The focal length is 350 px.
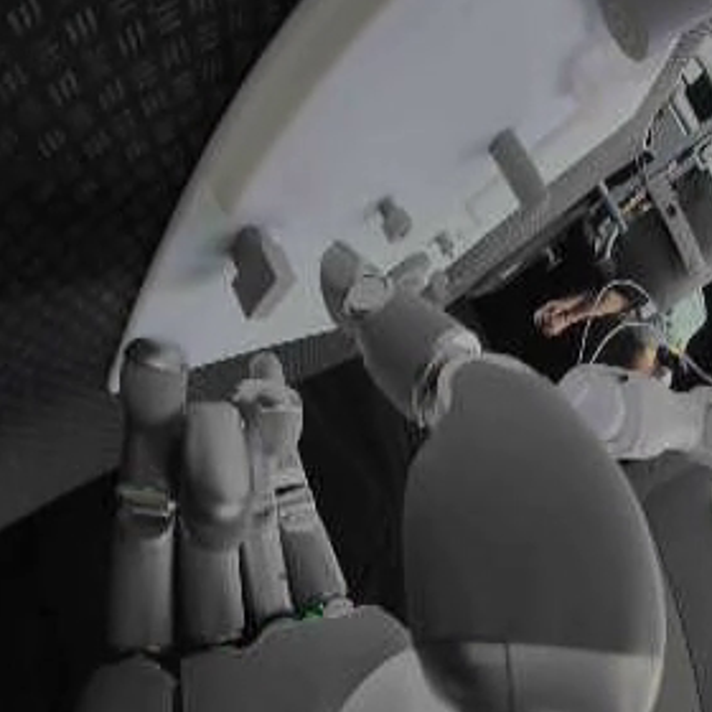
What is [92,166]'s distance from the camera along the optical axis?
2.69 inches

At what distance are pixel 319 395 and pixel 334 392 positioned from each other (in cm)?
4.1

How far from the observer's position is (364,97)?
3.38 inches

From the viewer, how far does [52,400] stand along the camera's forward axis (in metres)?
0.120

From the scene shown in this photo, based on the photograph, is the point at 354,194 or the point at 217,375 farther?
the point at 217,375

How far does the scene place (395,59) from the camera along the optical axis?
0.079 m

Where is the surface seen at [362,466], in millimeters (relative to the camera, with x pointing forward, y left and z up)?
(575, -11, -151)

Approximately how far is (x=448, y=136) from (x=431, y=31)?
0.183 ft

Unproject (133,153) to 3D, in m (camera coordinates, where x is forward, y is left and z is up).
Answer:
(0.075, 0.057, 0.044)

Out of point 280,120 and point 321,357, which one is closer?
point 280,120

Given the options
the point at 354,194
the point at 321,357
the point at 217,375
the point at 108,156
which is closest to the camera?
the point at 108,156

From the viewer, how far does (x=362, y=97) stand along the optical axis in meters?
0.085

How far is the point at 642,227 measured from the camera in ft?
3.378

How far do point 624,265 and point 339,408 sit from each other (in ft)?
3.967

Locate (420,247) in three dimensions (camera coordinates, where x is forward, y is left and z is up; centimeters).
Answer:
(29.0, -5.5, 7.5)

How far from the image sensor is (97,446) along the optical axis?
193 mm

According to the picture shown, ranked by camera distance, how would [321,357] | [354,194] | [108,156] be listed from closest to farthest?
[108,156] → [354,194] → [321,357]

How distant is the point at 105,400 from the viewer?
0.519 feet

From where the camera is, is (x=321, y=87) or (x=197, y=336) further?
(x=197, y=336)

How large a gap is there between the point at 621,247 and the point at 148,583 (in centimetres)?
152.5

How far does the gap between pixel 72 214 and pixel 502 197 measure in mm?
296

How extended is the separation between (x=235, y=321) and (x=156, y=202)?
0.311 ft

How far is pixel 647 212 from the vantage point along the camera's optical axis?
3.357 feet
